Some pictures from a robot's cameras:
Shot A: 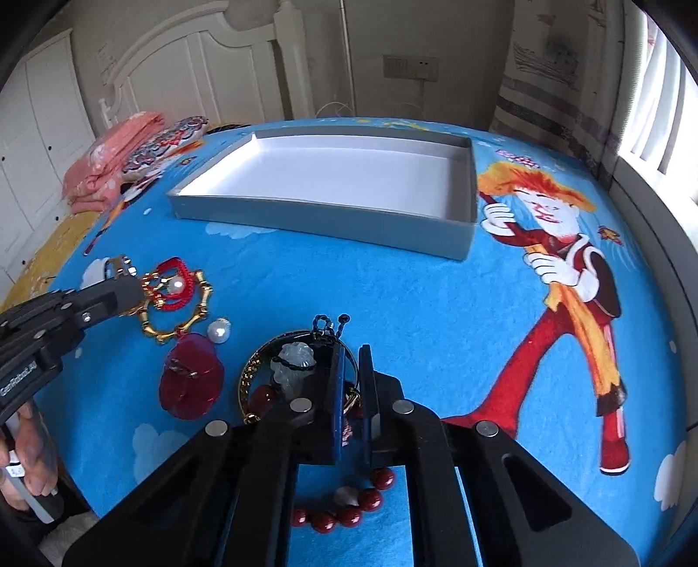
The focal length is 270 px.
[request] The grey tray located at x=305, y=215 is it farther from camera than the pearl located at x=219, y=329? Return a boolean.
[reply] True
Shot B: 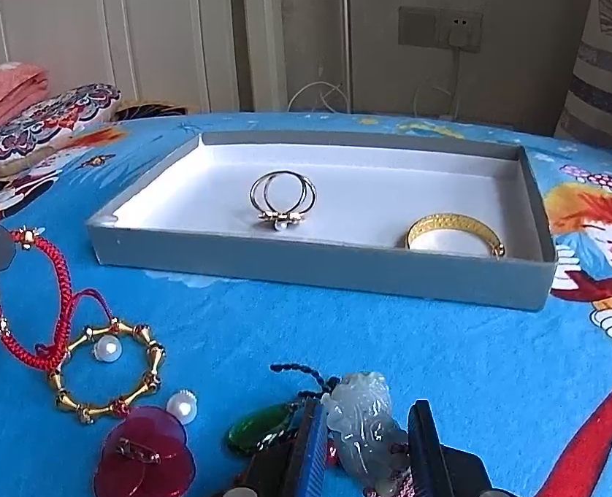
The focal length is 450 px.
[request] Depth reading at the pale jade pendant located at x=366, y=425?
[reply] 11.0 centimetres
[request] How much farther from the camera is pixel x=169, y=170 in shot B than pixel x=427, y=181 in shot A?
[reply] 13.6 centimetres
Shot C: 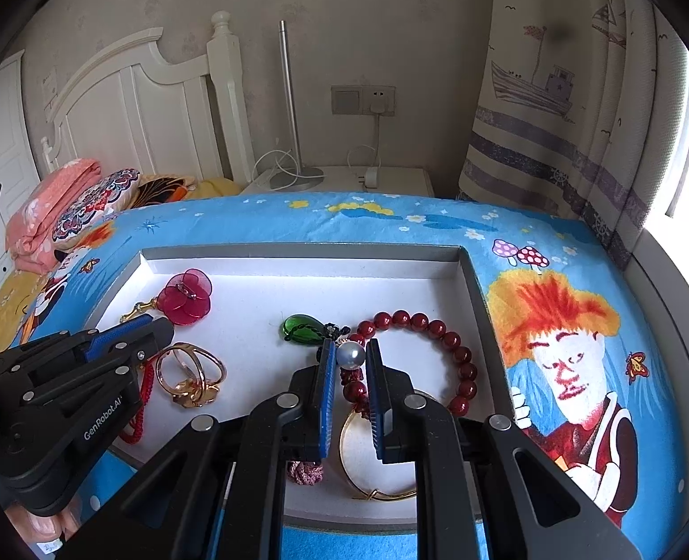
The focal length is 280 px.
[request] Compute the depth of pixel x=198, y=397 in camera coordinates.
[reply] 13.1 centimetres
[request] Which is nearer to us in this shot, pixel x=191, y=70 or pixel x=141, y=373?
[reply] Pixel x=141, y=373
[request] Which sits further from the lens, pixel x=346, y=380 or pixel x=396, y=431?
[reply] Pixel x=346, y=380
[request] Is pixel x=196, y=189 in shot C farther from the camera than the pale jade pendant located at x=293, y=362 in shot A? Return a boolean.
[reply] True
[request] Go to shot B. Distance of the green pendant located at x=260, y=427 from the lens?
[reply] 17.7 centimetres
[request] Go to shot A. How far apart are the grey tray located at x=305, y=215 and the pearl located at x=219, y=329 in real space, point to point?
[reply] 9.9 centimetres
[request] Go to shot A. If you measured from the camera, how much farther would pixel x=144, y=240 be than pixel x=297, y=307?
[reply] 7.5 centimetres
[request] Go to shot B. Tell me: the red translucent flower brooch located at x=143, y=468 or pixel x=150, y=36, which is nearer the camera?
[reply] The red translucent flower brooch located at x=143, y=468
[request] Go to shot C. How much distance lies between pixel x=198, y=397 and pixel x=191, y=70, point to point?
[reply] 88.9 centimetres
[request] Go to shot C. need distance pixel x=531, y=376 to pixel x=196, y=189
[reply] 88.0 centimetres
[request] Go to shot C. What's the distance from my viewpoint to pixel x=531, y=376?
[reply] 13.7 centimetres
